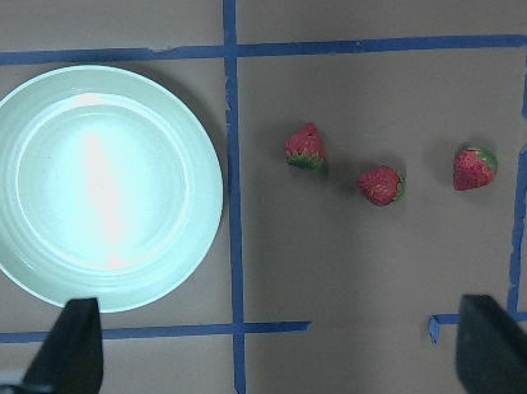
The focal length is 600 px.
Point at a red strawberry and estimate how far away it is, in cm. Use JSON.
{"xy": [475, 163], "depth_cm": 45.9}
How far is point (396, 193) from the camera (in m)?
0.463
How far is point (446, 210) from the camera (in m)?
0.495
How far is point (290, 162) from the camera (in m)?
0.463
